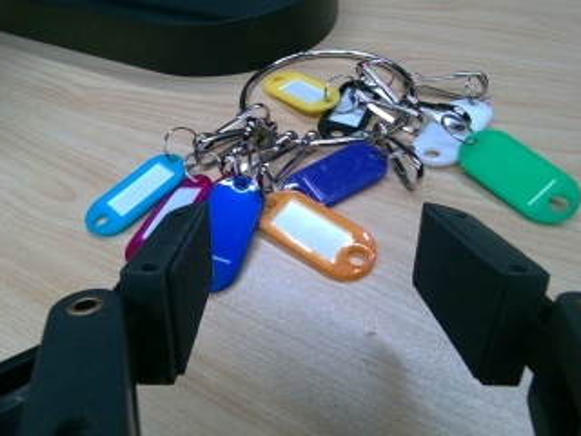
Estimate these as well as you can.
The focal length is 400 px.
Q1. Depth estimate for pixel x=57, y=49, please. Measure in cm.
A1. Approximately 25.1cm.

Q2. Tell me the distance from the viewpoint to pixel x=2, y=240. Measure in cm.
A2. Around 15.5cm.

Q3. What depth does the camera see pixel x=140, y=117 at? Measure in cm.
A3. Its depth is about 20.1cm.

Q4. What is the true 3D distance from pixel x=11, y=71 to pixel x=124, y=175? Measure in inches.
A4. Around 5.3in, point to point.

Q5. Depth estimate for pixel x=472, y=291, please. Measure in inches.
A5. Around 3.1in.

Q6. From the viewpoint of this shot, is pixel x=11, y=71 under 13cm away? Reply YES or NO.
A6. NO.

